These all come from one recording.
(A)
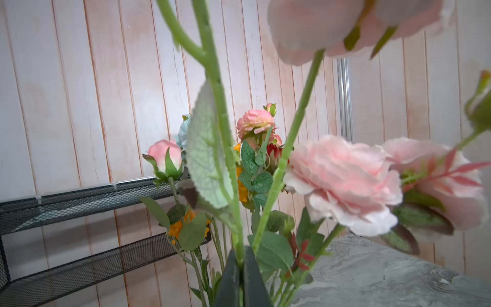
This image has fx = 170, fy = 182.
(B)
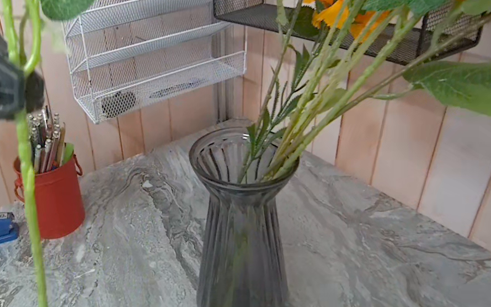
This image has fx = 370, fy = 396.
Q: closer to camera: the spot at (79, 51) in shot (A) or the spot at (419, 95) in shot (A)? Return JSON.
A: {"estimate": "spot at (79, 51) in shot (A)"}
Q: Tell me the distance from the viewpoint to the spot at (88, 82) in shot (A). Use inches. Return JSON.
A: {"estimate_in": 14.9}
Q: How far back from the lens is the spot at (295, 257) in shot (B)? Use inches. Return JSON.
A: {"estimate_in": 22.0}
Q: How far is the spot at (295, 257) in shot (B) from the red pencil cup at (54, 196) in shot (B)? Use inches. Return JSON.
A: {"estimate_in": 13.9}
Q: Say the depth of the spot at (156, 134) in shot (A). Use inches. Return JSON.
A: {"estimate_in": 17.5}
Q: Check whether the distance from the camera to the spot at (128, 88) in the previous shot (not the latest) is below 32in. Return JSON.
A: {"estimate": true}
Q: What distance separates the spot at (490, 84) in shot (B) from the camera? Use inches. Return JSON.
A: {"estimate_in": 10.9}
